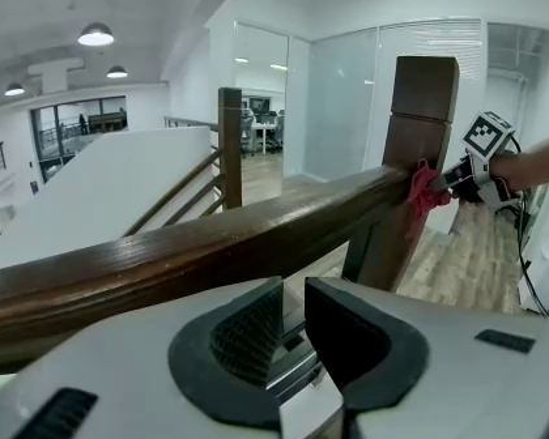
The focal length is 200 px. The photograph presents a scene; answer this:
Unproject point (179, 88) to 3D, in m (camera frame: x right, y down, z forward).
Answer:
(-2.232, -2.871, 3.700)

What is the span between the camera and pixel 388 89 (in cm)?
192.1

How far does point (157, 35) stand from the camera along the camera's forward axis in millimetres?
3534

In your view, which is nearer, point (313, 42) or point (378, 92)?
point (378, 92)

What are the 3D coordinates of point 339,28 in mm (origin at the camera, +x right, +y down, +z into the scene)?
(929, -2859, 2044)

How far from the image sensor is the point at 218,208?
1891mm

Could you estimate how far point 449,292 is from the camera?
47.70 inches

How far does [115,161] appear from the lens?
1.238 m

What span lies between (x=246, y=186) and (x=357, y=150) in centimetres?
181.1

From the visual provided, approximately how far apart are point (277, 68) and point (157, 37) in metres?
4.032

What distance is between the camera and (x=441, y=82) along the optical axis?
29.0cm

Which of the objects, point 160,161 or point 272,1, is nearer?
point 160,161

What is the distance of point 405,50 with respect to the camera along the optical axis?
1.512m

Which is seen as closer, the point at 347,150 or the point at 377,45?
the point at 377,45

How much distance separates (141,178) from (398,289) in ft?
6.947

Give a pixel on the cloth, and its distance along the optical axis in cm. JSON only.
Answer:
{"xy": [426, 190], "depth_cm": 33.2}

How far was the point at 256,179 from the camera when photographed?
342.2cm

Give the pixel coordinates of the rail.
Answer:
(188, 259)

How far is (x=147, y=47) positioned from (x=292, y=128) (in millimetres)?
5350
